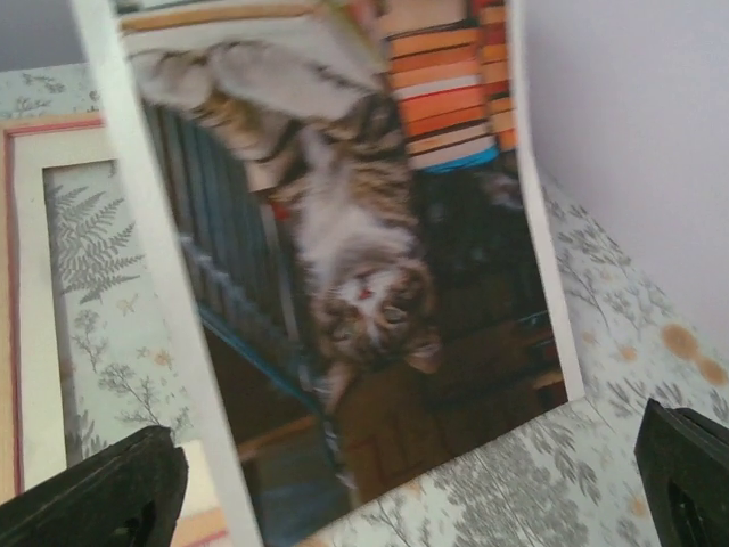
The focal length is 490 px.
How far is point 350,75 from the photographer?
29.1cm

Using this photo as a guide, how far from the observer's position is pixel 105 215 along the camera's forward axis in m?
0.47

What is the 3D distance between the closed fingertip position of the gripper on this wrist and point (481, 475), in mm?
312

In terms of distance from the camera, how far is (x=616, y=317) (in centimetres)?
47.6

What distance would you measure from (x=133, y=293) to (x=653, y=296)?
50.9 cm

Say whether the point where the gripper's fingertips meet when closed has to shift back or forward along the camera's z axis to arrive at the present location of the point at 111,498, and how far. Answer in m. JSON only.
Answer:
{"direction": "back", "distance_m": 0.019}

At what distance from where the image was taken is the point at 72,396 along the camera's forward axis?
37.3 centimetres

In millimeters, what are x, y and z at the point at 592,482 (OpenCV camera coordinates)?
(183, 168, 376)

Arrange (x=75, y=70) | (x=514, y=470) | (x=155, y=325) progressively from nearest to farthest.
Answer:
(x=514, y=470) → (x=155, y=325) → (x=75, y=70)

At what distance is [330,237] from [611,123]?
1.238 ft

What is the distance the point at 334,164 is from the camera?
0.29m

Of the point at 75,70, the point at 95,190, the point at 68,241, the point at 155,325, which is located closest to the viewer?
the point at 155,325

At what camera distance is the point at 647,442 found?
9.0 cm

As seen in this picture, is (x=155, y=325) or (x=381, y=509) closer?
(x=381, y=509)

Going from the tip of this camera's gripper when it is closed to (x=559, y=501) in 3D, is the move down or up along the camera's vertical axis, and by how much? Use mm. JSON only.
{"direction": "down", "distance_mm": 142}

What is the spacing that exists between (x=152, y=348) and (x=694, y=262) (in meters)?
0.51

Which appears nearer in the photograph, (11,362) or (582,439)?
(11,362)

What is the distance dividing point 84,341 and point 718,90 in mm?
563

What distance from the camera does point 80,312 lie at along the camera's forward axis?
0.41 m

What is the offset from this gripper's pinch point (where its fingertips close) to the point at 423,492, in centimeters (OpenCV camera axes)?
(3.5, 12.8, 26.4)

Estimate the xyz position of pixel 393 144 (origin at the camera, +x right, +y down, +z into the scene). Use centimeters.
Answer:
(1.9, -8.1, 30.7)

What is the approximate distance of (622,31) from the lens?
1.493 ft

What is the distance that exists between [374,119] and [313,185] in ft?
0.19

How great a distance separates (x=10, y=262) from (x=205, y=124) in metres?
0.27

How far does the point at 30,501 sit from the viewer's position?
0.07m

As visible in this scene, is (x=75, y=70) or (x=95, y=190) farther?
(x=75, y=70)

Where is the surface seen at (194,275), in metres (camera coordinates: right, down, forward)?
(-0.087, 0.001, 0.258)
